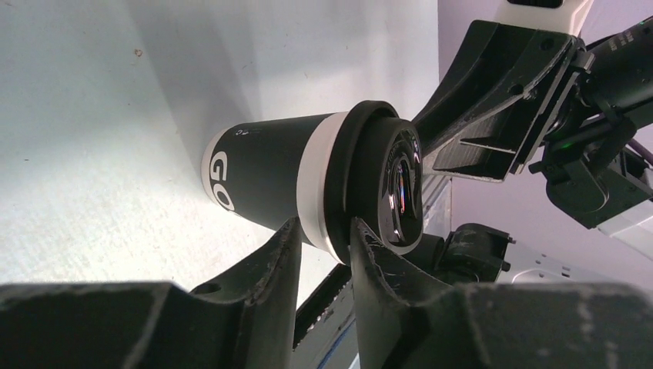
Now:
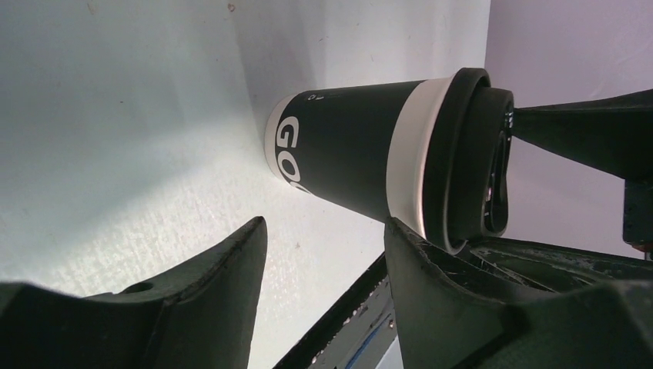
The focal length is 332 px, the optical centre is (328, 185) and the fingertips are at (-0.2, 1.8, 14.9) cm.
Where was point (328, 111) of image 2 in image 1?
[250, 146]
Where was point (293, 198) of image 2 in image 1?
[233, 221]
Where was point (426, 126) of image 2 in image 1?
[324, 159]
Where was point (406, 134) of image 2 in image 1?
[310, 165]
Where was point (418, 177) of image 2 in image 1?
[320, 204]
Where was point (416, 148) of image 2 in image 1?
[317, 179]
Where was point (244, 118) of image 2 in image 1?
[174, 153]
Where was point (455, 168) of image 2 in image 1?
[346, 197]
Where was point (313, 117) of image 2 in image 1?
[238, 152]
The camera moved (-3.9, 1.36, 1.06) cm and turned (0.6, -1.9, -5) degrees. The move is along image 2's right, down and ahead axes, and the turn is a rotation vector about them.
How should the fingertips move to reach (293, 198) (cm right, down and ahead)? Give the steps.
Match in image 1: (233, 221)
Lens distortion: small
Corrected for the turn = (233, 221) rotated by (-0.6, 1.9, 5) degrees = (242, 216)
Parallax in x = 242 - 293 = -51 px
Pixels from centre = 242 - 328 = -86 px
Depth = (focal length * move right - pixels from centre * move ahead) / parallax = (332 * (-3.9) - (-86) * 1.06) / (-51) = (-1294.8 - (-91.16)) / (-51) = -1203.64 / (-51) = 23.6 cm
Right of the camera = (x - centre x) * depth / focal length = (293 - 328) * 23.6 / 332 = -2.5 cm
Down from the camera = (y - centre y) * depth / focal length = (198 - 185) * 23.6 / 332 = 0.9 cm
Offset = (right, down, depth) - fingertips = (-2.5, 0.9, 23.6) - (-0.2, 1.8, 14.9) = (-2.3, -0.9, 8.7) cm
Is that point where the fingertips would close? no
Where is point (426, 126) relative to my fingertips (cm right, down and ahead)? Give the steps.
Match in image 1: (324, 159)
Lens distortion: small
Corrected for the turn = (324, 159) rotated by (-0.6, 1.9, 5) degrees = (337, 163)
Parallax in x = 337 - 426 = -89 px
Pixels from centre = 337 - 328 = 9 px
Depth = (focal length * move right - pixels from centre * move ahead) / parallax = (332 * (-3.9) - 9 * 1.06) / (-89) = (-1294.8 - 9.54) / (-89) = -1304.34 / (-89) = 14.7 cm
Right of the camera = (x - centre x) * depth / focal length = (426 - 328) * 14.7 / 332 = 4.3 cm
Down from the camera = (y - centre y) * depth / focal length = (126 - 185) * 14.7 / 332 = -2.6 cm
Offset = (right, down, depth) - fingertips = (4.3, -2.6, 14.7) - (-0.2, 1.8, 14.9) = (4.5, -4.4, -0.2) cm
Is that point where the fingertips would close? no
